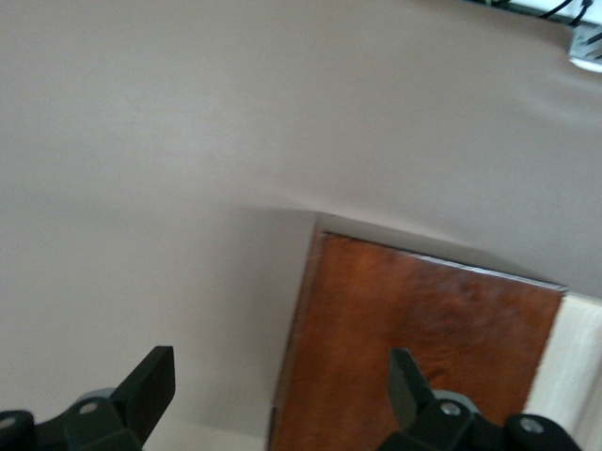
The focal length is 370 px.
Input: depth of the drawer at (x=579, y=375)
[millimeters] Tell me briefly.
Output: Its depth is about 601 millimeters.
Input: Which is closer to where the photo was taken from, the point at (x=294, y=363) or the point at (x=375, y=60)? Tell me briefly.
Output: That's the point at (x=294, y=363).
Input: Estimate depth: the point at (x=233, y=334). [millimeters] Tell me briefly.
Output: The depth is 608 millimeters.
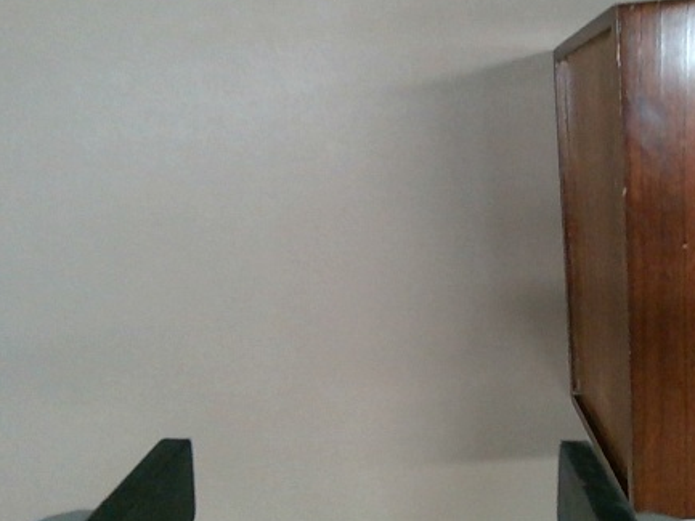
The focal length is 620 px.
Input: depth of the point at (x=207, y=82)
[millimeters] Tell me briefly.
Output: Its depth is about 615 millimeters.
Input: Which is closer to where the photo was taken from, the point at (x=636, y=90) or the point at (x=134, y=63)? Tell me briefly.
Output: That's the point at (x=636, y=90).
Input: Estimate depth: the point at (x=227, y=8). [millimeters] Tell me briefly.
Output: The depth is 598 millimeters.
